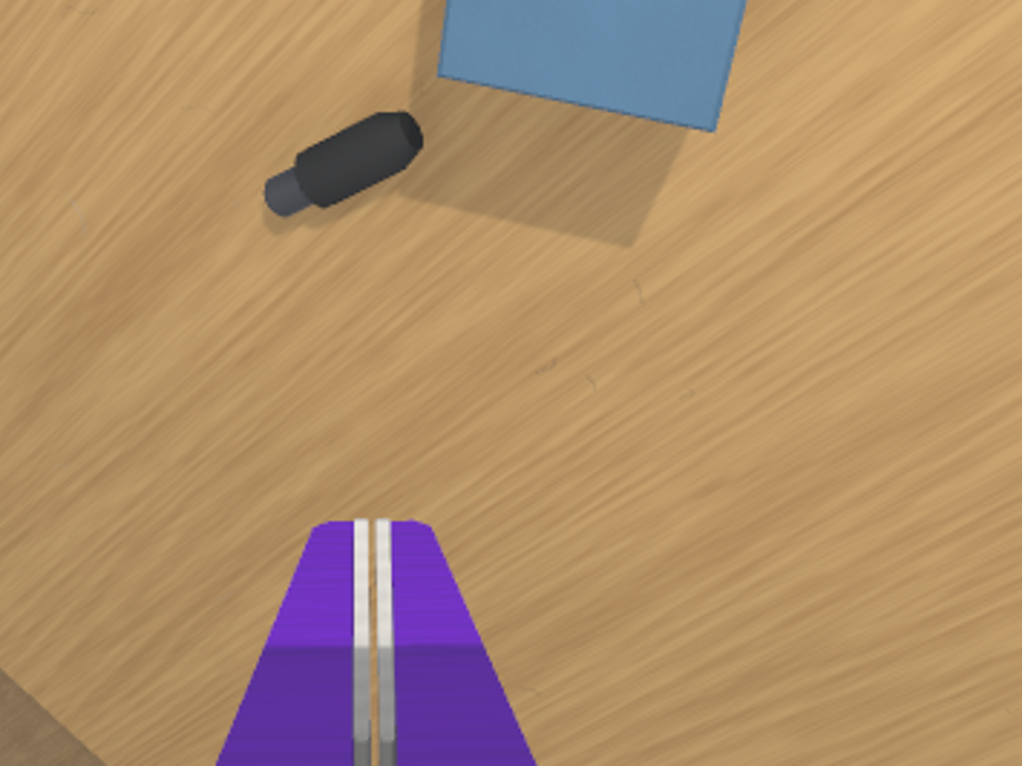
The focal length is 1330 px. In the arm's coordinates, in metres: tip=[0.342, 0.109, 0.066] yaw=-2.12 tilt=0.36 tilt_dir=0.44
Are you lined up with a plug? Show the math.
Plug: pixel (346, 162)
Spot straight below the gripper: (593, 59)
Gap right in the image ≈ -0.066 m
Gap up in the image ≈ -0.047 m
Image right, in the arm's axes = (cos(yaw), sin(yaw)) = (cos(-2.12), sin(-2.12)) = (-0.522, -0.853)
Image up, in the arm's axes = (-sin(yaw), cos(yaw)) = (0.853, -0.522)
Move = gap right · image right + gap up · image up = -0.066 · (-0.522, -0.853) + (-0.047) · (0.853, -0.522) = (-0.006, 0.081) m
Target = tip + move = (0.342, 0.109) + (-0.006, 0.081) = (0.336, 0.190) m
Distance to move = √((-0.006)² + 0.081²) = 0.081 m
Lined up (within 0.02 m)? 0.081 ≥ 0.02, so no
